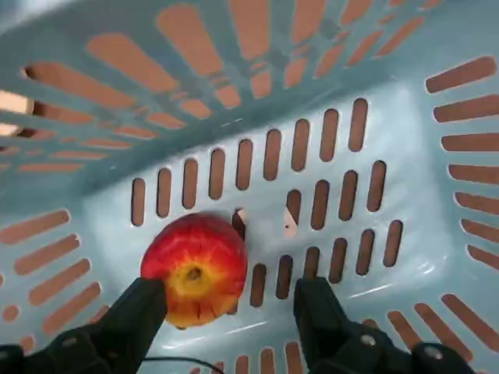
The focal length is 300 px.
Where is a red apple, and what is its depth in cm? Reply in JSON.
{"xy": [198, 256], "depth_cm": 17.7}
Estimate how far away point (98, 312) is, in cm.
21.4
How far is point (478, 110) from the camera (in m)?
0.159
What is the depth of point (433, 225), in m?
0.223
